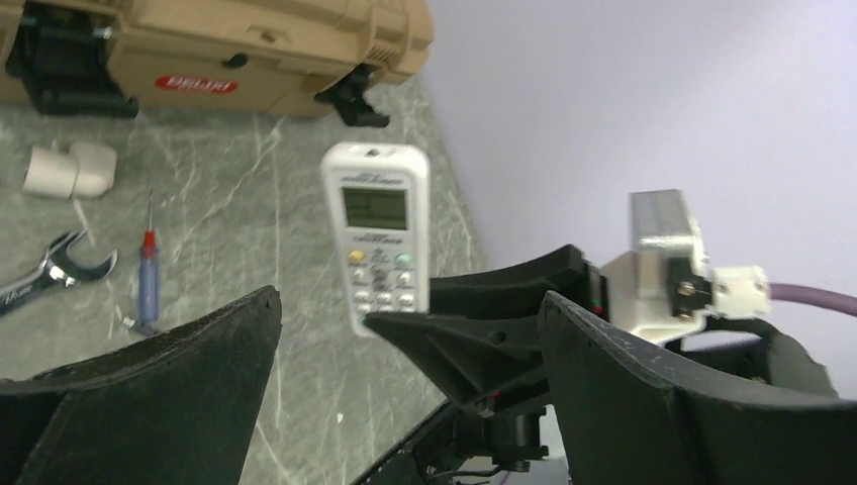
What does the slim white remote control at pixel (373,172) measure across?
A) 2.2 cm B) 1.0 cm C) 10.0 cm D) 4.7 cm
D
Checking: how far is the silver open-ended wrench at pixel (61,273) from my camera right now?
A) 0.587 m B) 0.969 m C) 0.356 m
C
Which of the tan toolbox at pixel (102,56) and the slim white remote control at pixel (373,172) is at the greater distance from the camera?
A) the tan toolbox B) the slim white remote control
A
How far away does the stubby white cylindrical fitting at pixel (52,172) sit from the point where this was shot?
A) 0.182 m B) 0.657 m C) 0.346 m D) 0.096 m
C
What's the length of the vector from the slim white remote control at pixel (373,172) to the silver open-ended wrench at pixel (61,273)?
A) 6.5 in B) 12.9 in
B
